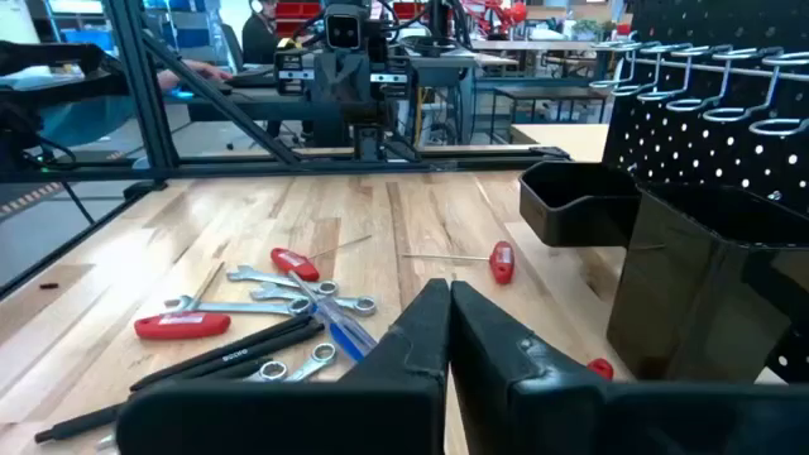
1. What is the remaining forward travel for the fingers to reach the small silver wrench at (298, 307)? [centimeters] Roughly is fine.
about 21 cm
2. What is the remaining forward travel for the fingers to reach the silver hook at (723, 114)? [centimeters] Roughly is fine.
about 26 cm
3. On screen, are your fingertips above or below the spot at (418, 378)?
above
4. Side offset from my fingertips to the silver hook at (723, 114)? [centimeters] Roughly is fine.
25 cm right
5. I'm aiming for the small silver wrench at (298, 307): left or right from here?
left
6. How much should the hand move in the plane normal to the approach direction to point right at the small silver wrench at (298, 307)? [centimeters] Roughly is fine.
11 cm left, 13 cm down
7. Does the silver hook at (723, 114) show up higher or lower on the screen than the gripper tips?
higher
